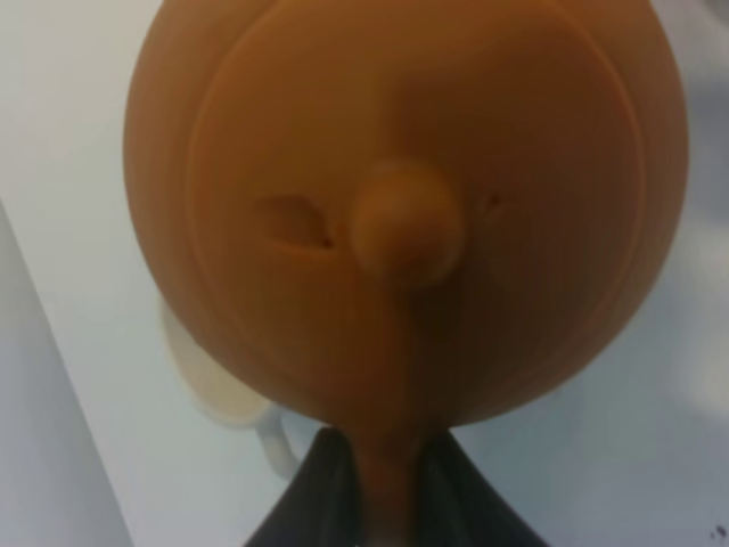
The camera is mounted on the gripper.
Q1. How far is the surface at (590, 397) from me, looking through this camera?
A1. 19.0 centimetres.

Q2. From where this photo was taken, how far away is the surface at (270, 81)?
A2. 8.2 centimetres.

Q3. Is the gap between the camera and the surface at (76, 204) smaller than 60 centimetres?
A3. Yes.

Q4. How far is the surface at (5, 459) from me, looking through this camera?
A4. 30.5 centimetres.

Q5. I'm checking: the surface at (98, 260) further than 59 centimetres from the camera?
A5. No.

